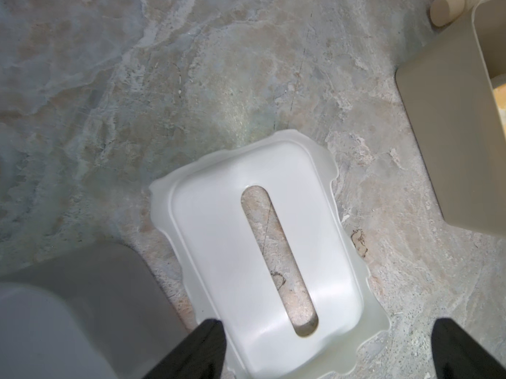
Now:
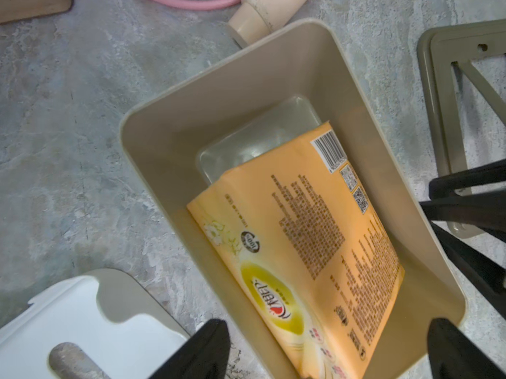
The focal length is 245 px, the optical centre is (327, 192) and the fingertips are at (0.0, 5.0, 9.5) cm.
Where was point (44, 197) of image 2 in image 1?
[271, 62]
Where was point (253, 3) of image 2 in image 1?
out of view
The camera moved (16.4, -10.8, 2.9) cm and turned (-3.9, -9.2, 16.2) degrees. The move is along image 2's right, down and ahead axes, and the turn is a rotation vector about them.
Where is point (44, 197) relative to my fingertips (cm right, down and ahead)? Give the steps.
Same point in image 1: (271, 62)
Lens distortion: small
Without the rotation = (271, 62) rotated by (3.9, 9.2, -16.2) degrees = (273, 61)
Disparity in x = 273 − 44 = 229 px
Pixels from centre = 273 − 327 = -54 px
Depth = (focal length × move right − pixels from centre × move ahead) ÷ disparity = (245 × 16.4 − (-54) × 2.9) ÷ 229 = (4018 − (-156.6)) ÷ 229 = 4174.6 ÷ 229 = 18.2 cm
Right of the camera = (x − centre x) × depth ÷ focal length = (44 − 327) × 18.2 ÷ 245 = -21.0 cm
Down from the camera = (y − centre y) × depth ÷ focal length = (197 − 192) × 18.2 ÷ 245 = 0.4 cm
Offset = (right, down, depth) − fingertips = (-21.0, 0.4, 18.2) − (0.0, 5.0, 9.5) = (-21.0, -4.6, 8.7) cm
Between the fingers? no
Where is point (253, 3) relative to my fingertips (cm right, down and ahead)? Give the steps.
Same point in image 1: out of view, so can't triangulate
Depth by eye ≈ 17.5 cm
Right of the camera ≈ -5.3 cm
Down from the camera ≈ -12.8 cm
Offset = (right, down, depth) − fingertips = (-5.3, -12.8, 17.5) − (0.0, 5.0, 9.5) = (-5.3, -17.8, 8.0) cm
Between the fingers? no
